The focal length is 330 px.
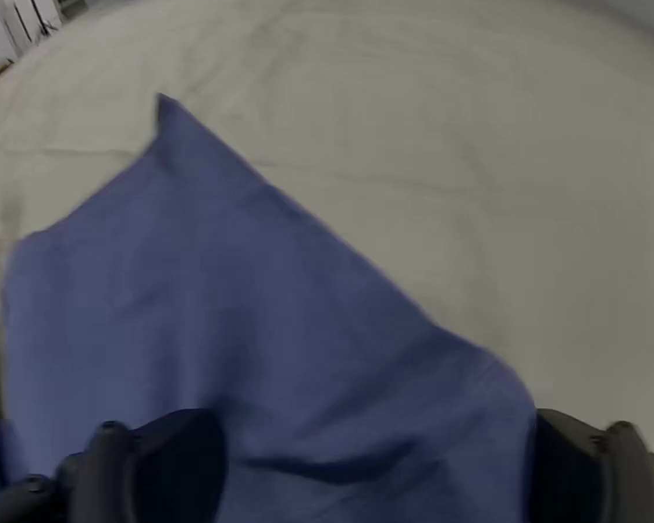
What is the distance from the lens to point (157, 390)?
0.099 meters

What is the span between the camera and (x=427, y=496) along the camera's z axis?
71 mm

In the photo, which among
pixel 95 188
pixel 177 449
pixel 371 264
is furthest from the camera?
pixel 95 188

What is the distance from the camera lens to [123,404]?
0.095 meters

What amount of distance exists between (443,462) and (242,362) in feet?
0.217

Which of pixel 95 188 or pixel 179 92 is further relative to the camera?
pixel 179 92

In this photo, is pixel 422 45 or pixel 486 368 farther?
pixel 422 45

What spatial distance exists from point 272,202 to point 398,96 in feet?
0.299

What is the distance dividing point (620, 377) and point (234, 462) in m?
0.132

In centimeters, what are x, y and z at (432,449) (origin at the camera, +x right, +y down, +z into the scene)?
(2.7, 5.1, 7.6)

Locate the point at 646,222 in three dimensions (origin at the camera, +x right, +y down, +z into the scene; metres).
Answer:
(0.155, -0.021, 0.109)

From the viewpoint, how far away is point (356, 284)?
10.8cm

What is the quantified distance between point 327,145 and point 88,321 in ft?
0.422

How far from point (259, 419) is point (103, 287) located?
3.51 inches

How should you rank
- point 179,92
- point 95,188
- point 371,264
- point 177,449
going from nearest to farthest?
point 177,449 < point 371,264 < point 95,188 < point 179,92

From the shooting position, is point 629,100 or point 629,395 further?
point 629,100

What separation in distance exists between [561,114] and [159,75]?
0.272 metres

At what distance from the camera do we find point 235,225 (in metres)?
0.125

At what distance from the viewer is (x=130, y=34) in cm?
28.4

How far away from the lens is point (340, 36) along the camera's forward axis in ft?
0.667

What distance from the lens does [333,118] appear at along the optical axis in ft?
0.498

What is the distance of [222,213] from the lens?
129mm

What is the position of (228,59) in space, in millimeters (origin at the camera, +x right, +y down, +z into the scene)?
(-72, -140, 199)
